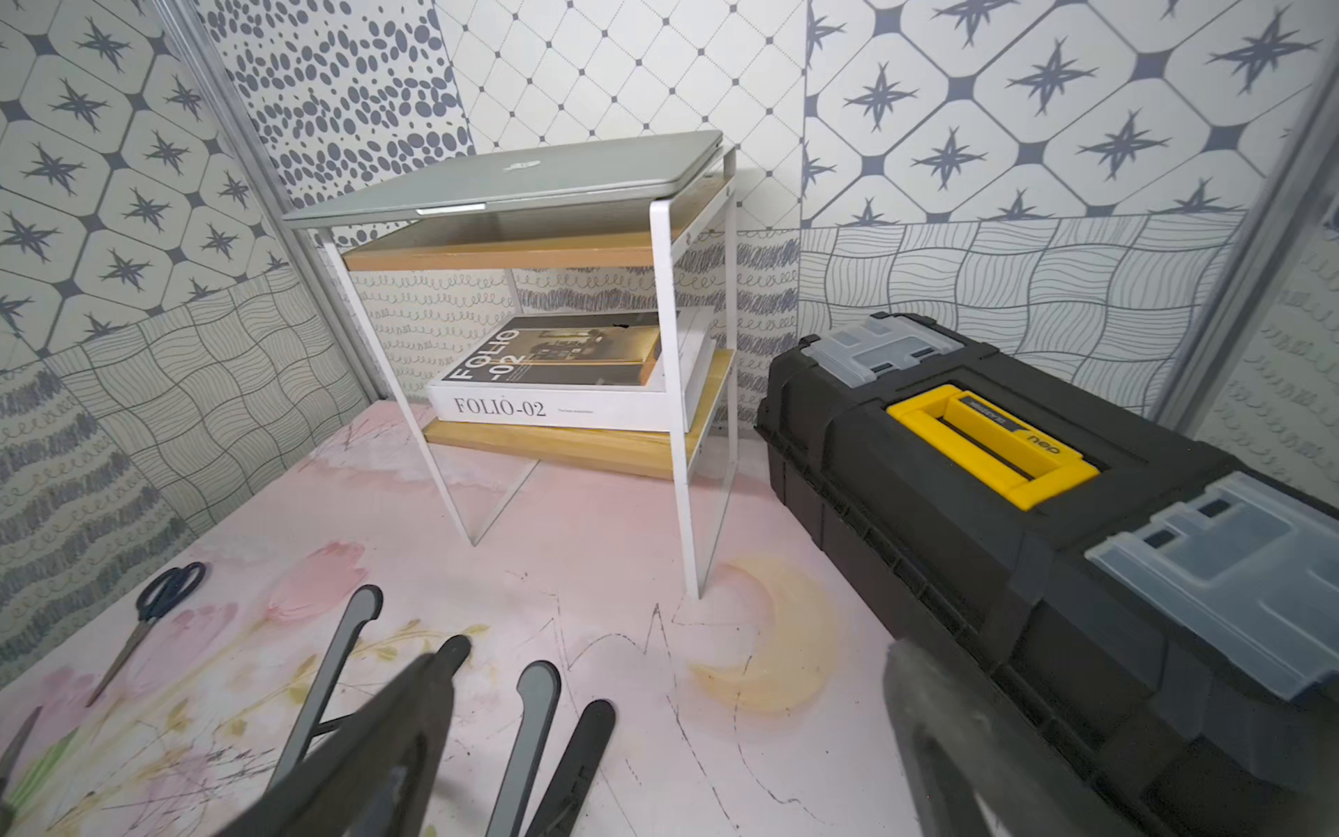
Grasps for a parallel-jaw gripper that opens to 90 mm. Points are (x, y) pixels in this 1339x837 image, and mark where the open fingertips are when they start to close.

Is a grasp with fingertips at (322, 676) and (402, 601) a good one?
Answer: No

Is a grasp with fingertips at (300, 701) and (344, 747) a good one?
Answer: Yes

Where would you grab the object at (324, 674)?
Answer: [[318, 661], [361, 695]]

